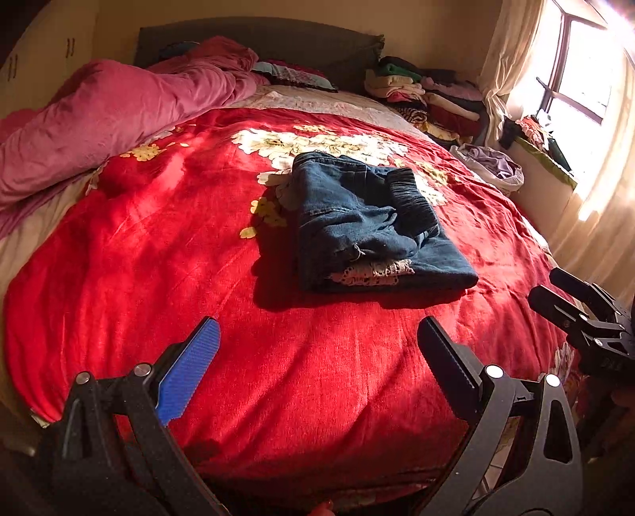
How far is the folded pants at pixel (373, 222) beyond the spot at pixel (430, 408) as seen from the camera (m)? 0.059
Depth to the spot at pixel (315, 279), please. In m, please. 0.188
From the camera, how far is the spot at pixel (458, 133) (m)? 1.484
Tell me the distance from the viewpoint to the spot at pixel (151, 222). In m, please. 0.213
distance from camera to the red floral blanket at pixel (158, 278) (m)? 0.171
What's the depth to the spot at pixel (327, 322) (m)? 0.179
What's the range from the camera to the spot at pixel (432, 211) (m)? 0.207
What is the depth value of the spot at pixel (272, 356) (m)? 0.154
